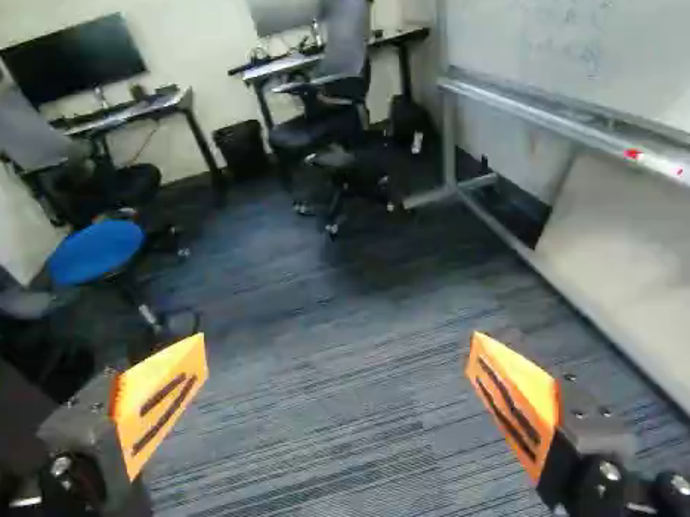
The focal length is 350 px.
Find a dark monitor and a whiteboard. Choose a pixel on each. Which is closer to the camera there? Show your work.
Dark monitor: pixel (84, 56), depth ≈ 229.0 cm
Whiteboard: pixel (639, 5), depth ≈ 68.4 cm
Depths: 68.4 < 229.0
Closer to the camera: whiteboard
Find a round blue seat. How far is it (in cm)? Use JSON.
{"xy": [101, 248], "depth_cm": 124.6}
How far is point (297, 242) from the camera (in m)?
2.013
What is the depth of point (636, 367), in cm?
103.8
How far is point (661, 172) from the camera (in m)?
0.682
